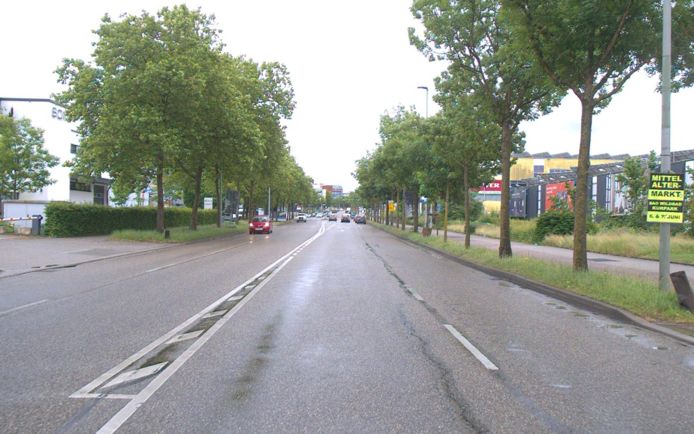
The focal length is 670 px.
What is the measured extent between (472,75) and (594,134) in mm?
9564

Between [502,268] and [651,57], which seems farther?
[502,268]

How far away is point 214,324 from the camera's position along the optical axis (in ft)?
30.3

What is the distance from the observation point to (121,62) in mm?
33767

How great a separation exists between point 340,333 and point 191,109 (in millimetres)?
29460

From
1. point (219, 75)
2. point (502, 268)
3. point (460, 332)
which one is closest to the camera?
point (460, 332)

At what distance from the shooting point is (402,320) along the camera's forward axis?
10135 mm

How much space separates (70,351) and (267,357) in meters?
2.36

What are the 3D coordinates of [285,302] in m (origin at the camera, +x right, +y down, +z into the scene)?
(-1.08, 1.42, 11.66)

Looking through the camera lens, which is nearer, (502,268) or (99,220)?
(502,268)

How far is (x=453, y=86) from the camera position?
2639 centimetres

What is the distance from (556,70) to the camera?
17.0 m

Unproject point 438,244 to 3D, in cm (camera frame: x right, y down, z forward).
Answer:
(487, 139, 3542)

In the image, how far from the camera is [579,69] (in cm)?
1627

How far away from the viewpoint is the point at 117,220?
43543 millimetres

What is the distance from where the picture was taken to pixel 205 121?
1498 inches

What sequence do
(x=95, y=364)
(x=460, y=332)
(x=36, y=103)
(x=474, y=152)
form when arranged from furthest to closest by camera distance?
(x=36, y=103), (x=474, y=152), (x=460, y=332), (x=95, y=364)

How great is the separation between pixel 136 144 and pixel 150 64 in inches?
163

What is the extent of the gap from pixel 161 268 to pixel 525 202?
215ft

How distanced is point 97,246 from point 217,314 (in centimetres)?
2189

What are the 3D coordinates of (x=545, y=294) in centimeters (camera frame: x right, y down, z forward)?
(442, 164, 1477)

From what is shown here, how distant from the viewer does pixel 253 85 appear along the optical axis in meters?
43.9
